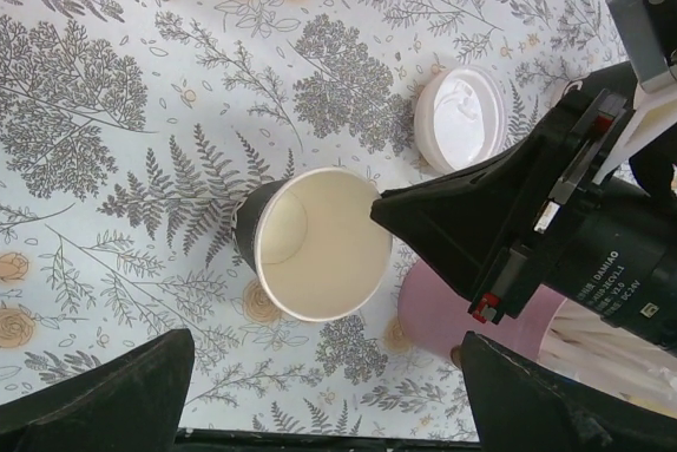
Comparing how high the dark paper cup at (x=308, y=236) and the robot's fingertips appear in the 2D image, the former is higher.
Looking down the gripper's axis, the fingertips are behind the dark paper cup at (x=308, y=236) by 0.156 m.
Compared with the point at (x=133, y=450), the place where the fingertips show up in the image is higher.
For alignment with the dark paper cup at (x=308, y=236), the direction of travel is left.
